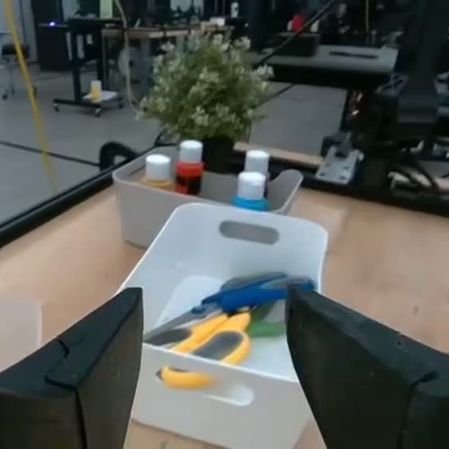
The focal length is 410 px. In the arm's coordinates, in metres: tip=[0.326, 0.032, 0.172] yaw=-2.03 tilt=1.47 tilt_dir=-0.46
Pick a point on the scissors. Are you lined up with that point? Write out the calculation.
Scissors: pixel (236, 321)
Spot straight below the gripper: below the picture
Offset right in the picture ≈ 0.043 m
Offset up in the picture ≈ 0.150 m
Picture right, in the arm's axes = (cos(yaw), sin(yaw)) = (cos(-2.03), sin(-2.03)) = (-0.443, -0.896)
Picture up, in the arm's axes = (-sin(yaw), cos(yaw)) = (0.896, -0.443)
Move = offset right × picture right + offset up × picture up = 0.043 × (-0.443, -0.896) + 0.150 × (0.896, -0.443) = (0.115, -0.105) m
New position = tip + move = (0.326, 0.032) + (0.115, -0.105) = (0.441, -0.073) m
Length of the move = √(0.115² + (-0.105)²) = 0.156 m
Lined up (within 0.02 m)? 0.156 ≥ 0.02, so no
